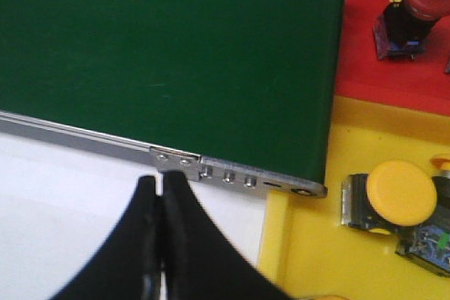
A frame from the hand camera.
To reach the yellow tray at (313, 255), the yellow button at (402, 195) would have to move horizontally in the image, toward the left.
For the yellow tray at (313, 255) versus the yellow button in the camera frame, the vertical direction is down.
